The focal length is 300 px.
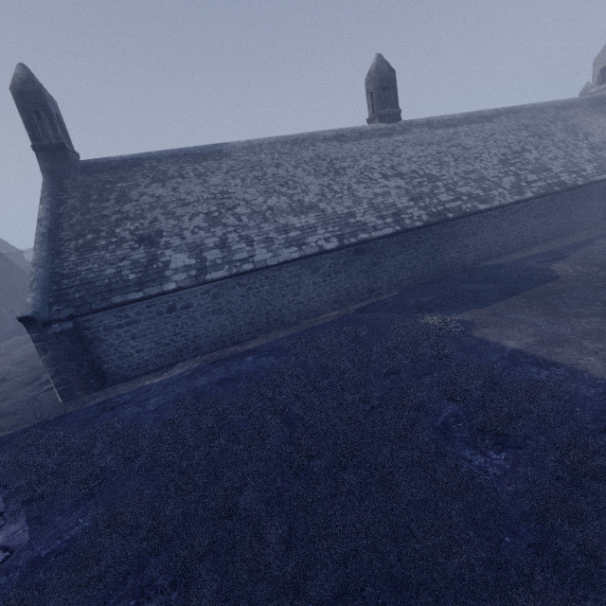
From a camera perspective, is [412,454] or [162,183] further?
[162,183]

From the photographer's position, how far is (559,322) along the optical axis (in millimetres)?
9039

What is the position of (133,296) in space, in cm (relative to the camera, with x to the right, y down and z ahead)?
(-615, -22, 1096)

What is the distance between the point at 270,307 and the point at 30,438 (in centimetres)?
836

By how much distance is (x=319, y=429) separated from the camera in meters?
6.29

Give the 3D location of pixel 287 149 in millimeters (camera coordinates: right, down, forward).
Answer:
(-899, -8855, 17438)

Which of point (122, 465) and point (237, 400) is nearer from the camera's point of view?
point (122, 465)

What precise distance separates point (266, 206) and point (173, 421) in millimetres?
10264

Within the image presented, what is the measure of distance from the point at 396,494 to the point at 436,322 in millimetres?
7027

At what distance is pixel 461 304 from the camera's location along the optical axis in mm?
11836

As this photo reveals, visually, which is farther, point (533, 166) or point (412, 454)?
point (533, 166)

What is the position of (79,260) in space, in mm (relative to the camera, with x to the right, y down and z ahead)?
(-8580, -1614, 11609)

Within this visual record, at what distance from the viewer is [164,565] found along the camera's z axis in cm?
445

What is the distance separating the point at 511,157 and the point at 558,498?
21.6m

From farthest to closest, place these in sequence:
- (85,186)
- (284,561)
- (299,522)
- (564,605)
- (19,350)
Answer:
(19,350)
(85,186)
(299,522)
(284,561)
(564,605)

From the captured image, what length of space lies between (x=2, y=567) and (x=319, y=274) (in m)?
11.7

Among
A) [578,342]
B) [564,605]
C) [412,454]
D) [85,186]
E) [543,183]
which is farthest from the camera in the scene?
[543,183]

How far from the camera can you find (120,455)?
268 inches

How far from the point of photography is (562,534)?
372 centimetres

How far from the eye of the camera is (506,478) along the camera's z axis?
4785 millimetres

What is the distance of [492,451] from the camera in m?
5.17

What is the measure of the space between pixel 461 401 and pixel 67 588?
7.11 metres

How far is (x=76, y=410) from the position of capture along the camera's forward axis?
32.4 feet
